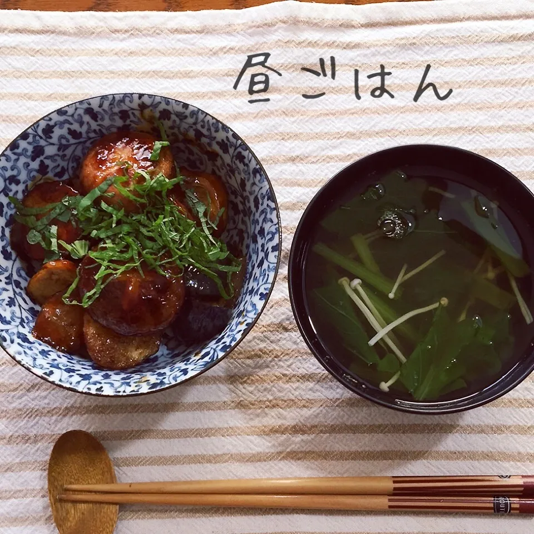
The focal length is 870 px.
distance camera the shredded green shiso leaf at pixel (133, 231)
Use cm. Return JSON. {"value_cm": 39.7}
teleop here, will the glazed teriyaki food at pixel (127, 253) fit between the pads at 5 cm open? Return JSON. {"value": false}
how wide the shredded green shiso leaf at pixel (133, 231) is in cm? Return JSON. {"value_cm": 10.3}
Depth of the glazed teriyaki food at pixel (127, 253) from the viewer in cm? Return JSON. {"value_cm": 39.2}
